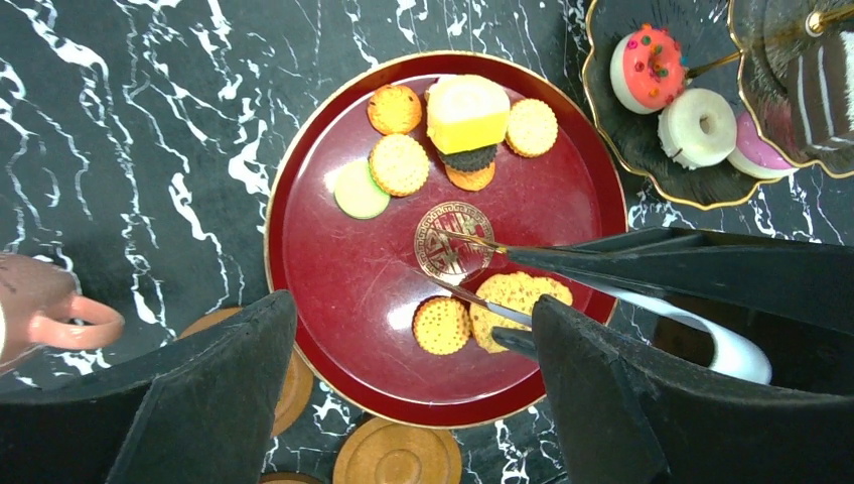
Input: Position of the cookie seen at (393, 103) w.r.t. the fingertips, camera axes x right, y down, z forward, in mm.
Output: (-18, -130, 194)
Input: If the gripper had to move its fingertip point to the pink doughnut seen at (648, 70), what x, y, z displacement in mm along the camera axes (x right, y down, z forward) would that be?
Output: (192, -163, 207)
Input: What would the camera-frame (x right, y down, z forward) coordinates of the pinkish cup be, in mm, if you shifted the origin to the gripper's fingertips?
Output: (-220, 15, 104)
